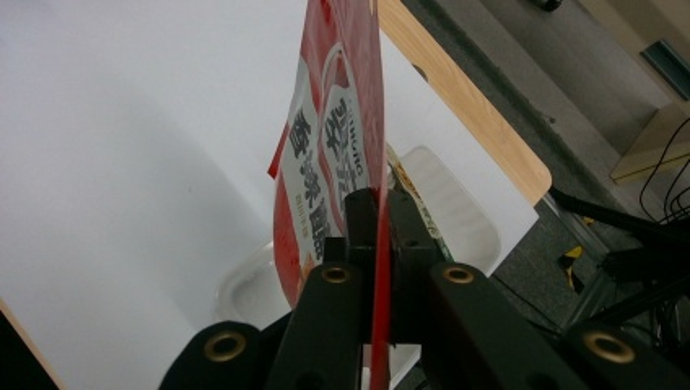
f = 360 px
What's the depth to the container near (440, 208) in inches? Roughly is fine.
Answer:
approximately 14in
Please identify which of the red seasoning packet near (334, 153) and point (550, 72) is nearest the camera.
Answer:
the red seasoning packet near (334, 153)
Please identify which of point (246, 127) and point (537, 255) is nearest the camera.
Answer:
point (246, 127)
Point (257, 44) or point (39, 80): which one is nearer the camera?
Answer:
point (39, 80)
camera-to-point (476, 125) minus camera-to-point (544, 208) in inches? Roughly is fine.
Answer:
approximately -30in
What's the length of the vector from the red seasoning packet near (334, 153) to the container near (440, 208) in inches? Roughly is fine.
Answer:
approximately 9in
